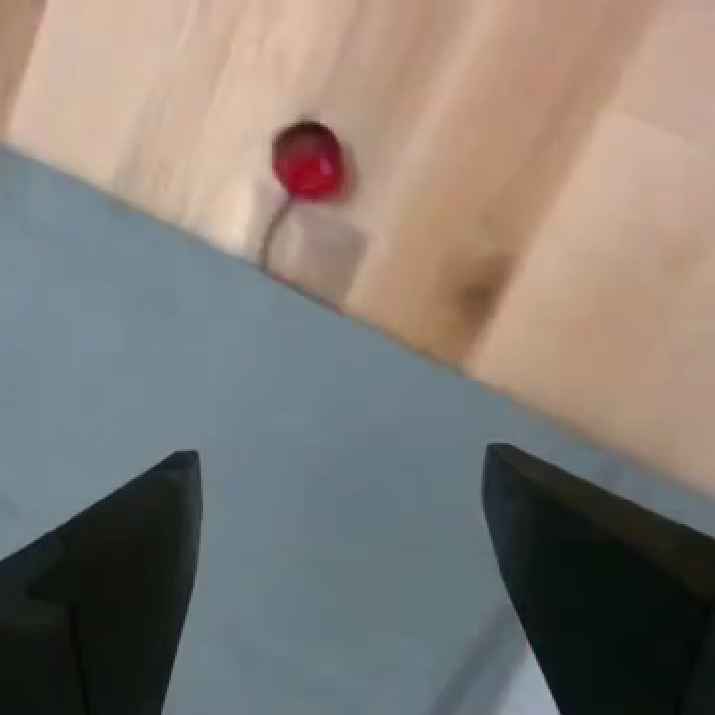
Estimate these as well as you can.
I need to move sideways to line up with the red cherry, and the move is 0.2 centimeters to the left.
The approach depth from the fingertips to the red cherry is about 9.8 centimeters.
For the fingers to point right at the red cherry, the wrist-cam view says move up.
